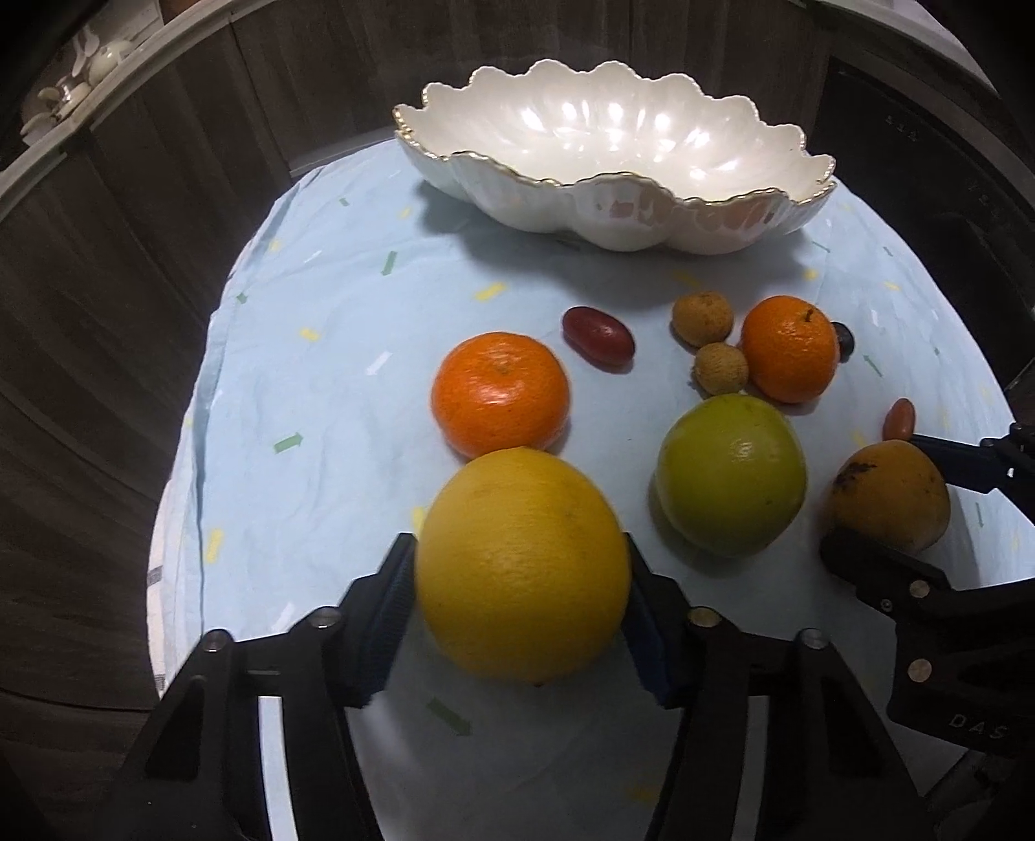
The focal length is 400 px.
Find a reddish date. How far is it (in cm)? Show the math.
Location: (594, 334)
Edges: (562, 319), (633, 355)
Size in the image = √((633 - 562)² + (355 - 319)²) = 80 px
Actual size ≈ 3.2 cm
Distance = focal length · actual size / size in the image = 400 · 3.2 / 80 = 16.0 cm
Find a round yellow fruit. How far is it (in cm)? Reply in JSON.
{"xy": [522, 553], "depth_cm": 7.6}
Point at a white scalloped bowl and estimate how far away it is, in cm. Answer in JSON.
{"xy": [620, 159], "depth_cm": 24.3}
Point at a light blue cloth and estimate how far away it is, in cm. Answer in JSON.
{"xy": [310, 453], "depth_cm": 14.6}
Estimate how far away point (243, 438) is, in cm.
15.1
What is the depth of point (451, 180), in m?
0.162
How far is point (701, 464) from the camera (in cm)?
9.6
